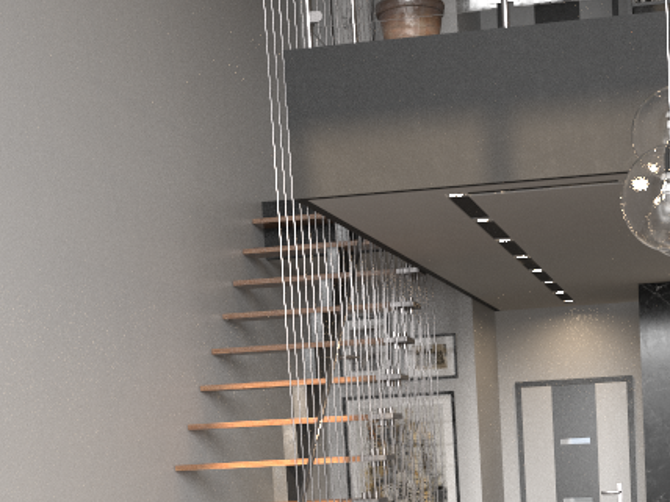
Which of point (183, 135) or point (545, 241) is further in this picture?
point (183, 135)

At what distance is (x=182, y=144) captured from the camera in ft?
27.1

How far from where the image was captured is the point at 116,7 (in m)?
7.58

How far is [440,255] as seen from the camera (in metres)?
7.99

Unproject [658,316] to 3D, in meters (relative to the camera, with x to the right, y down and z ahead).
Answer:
(2.31, 0.44, 9.87)

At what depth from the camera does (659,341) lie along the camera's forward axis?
32.3 feet

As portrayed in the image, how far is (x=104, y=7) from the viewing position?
7428 mm

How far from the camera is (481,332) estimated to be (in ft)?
35.4

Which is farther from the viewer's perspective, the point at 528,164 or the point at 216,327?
the point at 216,327

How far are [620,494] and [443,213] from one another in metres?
5.37

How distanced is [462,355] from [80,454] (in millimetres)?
4490

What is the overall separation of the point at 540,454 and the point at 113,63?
5401mm

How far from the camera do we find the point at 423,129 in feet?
19.4

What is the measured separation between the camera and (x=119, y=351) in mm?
7050

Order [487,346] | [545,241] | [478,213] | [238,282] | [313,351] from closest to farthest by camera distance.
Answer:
[478,213] < [545,241] < [313,351] < [238,282] < [487,346]

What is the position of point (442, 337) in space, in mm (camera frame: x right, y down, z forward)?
(798, 624, 10451)

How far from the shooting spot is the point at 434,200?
620cm

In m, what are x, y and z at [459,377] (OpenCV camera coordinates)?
(0.93, 0.92, 10.40)

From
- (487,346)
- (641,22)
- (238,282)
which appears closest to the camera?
(641,22)

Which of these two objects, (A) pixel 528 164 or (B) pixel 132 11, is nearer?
(A) pixel 528 164

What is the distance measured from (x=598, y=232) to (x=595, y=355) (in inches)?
165

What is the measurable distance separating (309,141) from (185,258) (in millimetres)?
2246

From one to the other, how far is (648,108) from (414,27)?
2.98 m
